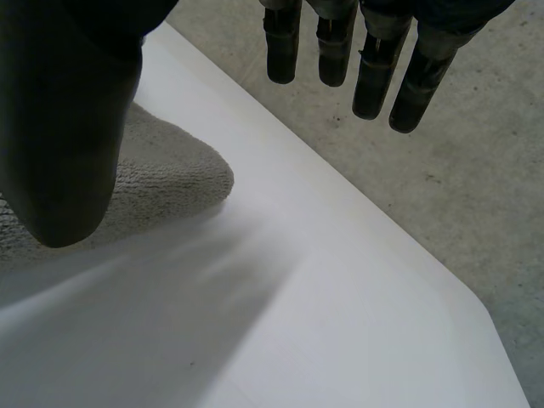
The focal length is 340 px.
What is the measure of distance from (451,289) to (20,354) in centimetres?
59.6

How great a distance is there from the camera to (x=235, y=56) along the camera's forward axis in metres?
0.695

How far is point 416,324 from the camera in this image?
14.45 inches

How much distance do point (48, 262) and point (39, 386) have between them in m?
0.058

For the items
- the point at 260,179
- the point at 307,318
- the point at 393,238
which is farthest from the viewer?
the point at 393,238

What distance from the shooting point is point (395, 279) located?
42.9cm

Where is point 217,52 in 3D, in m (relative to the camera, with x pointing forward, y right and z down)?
(0.707, -0.110, -0.315)

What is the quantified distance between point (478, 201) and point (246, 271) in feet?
1.738

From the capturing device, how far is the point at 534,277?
1.965 ft

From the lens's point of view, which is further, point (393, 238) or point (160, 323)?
point (393, 238)

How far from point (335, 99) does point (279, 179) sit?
29.1cm

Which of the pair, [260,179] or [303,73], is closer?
[260,179]

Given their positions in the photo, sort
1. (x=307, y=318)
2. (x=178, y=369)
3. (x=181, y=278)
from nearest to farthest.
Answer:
1. (x=178, y=369)
2. (x=181, y=278)
3. (x=307, y=318)

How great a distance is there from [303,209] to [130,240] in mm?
241

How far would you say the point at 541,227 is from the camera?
57.6cm

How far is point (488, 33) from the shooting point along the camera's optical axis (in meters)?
0.536

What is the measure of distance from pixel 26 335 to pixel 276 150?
428 millimetres

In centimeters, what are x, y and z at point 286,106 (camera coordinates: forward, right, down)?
(68.4, 3.5, -19.3)

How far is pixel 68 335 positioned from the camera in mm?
146

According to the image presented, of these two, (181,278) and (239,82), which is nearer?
(181,278)

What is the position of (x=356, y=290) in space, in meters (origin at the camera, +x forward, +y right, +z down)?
(0.338, 0.088, 0.090)

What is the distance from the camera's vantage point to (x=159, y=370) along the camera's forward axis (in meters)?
0.159

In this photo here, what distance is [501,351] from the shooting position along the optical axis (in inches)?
19.31
